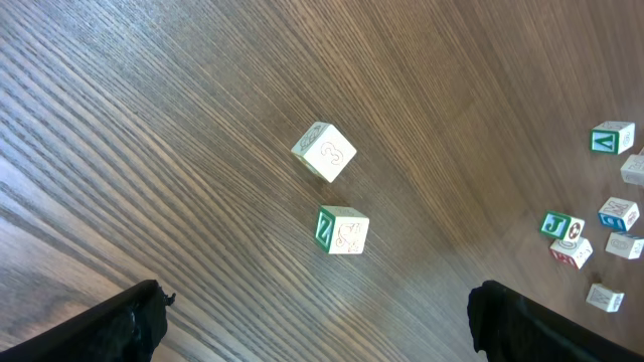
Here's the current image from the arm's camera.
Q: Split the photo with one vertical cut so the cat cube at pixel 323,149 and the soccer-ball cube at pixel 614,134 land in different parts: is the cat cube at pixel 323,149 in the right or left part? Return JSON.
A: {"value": "left"}
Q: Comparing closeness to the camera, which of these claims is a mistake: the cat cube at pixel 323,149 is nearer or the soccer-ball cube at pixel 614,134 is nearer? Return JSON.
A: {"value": "the soccer-ball cube is nearer"}
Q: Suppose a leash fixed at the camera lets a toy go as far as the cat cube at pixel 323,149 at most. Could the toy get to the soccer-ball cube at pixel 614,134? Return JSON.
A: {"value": "no"}
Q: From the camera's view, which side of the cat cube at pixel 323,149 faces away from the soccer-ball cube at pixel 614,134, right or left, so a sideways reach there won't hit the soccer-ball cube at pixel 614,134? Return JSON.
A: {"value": "left"}
